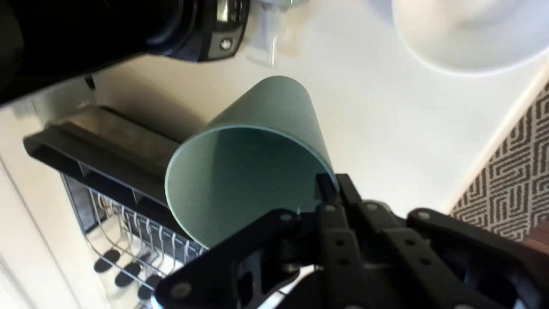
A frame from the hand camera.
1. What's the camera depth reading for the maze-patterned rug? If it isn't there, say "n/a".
124.1 cm
